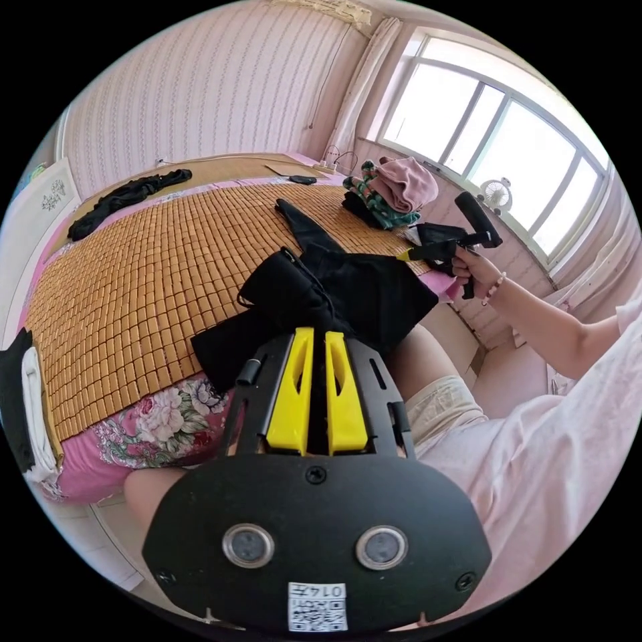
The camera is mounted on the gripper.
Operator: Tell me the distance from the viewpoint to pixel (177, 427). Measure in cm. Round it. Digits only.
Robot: 24
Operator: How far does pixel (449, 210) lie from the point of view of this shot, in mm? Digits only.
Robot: 1203
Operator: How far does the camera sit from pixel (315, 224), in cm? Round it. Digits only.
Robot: 63
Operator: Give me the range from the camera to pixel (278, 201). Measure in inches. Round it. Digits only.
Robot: 26
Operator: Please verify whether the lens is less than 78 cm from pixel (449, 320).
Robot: No.
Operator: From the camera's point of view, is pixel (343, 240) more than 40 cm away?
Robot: Yes.
